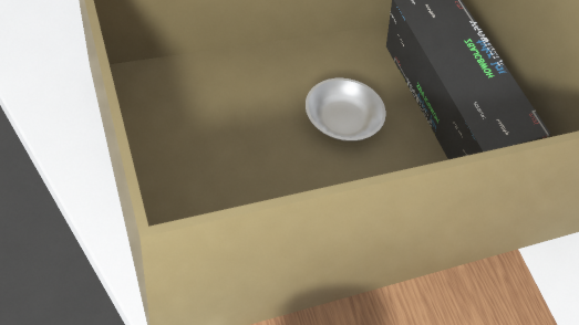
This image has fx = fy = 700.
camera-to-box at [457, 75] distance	633 millimeters.
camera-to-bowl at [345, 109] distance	686 millimeters.
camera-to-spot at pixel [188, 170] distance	629 millimeters.
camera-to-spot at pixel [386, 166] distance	656 millimeters.
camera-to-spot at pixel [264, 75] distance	706 millimeters.
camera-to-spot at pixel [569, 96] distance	615 millimeters.
